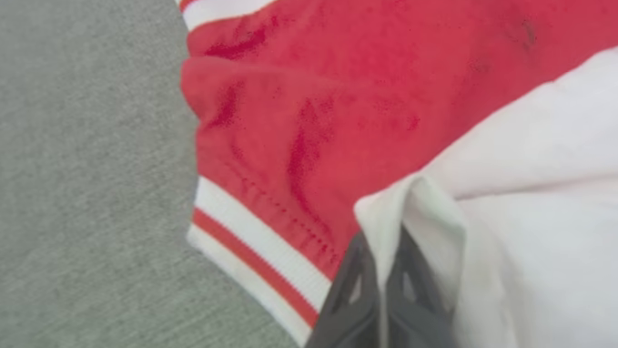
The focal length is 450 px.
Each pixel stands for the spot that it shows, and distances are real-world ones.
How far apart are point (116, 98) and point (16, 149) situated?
3.7cm

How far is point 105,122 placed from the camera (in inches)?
6.34

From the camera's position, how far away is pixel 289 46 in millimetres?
150

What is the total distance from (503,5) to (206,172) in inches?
4.09

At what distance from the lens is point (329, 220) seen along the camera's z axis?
11.9 cm

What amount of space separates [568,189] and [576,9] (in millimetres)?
63

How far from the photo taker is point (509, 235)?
100mm

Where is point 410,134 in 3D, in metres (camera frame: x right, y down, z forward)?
(0.028, -0.011, 0.123)

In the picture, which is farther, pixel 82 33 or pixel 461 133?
pixel 82 33

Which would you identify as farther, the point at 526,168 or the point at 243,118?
the point at 243,118

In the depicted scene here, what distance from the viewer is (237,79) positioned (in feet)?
0.476

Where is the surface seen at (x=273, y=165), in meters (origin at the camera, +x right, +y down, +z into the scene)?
(-0.009, -0.002, 0.130)

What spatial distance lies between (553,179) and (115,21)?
0.556 feet

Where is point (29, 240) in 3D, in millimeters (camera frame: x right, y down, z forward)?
(-80, 20, 146)

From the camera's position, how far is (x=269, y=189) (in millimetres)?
127

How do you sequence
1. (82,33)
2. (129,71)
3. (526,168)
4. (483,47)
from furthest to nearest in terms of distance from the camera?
(82,33), (129,71), (483,47), (526,168)

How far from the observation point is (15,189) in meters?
0.159

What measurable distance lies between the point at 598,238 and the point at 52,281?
0.476 feet

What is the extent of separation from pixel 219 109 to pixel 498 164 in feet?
0.274

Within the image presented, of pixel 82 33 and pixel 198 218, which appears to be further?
pixel 82 33

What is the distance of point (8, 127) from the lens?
6.95 inches

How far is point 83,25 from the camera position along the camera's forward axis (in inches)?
7.76

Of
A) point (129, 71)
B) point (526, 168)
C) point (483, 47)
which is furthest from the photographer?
point (129, 71)
